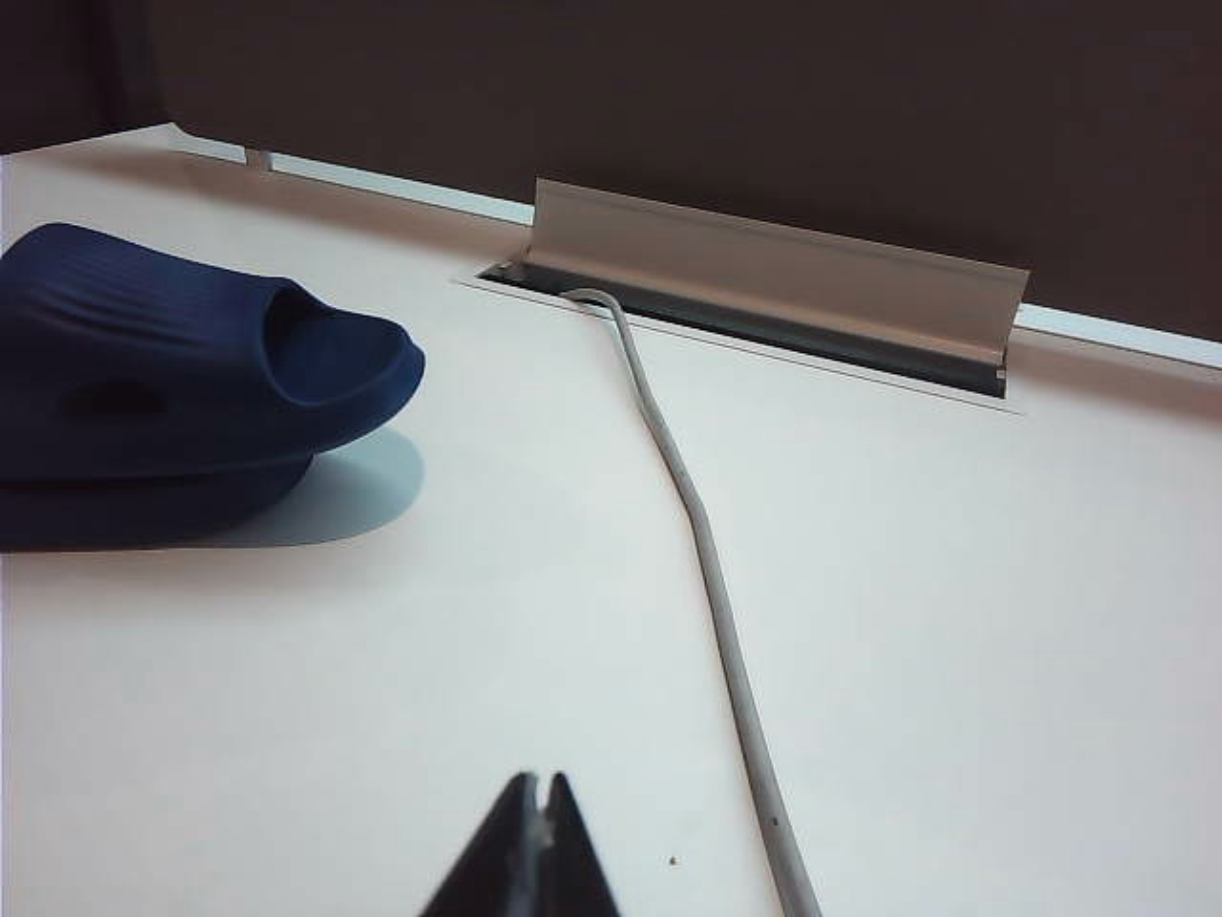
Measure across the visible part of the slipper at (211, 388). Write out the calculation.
True span ~ 8.5 cm
Edge pixels: (211, 266), (211, 470)
Span in pixels = 470 - 266 = 204 px
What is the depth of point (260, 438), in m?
0.324
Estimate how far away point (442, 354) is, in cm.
52.5
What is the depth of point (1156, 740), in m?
0.301
